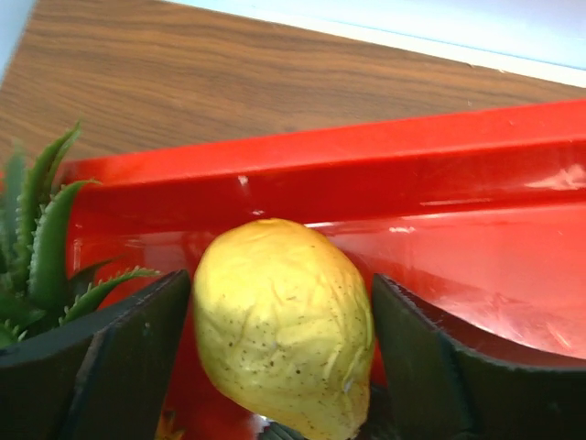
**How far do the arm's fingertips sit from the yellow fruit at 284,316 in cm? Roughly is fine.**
approx 4 centimetres

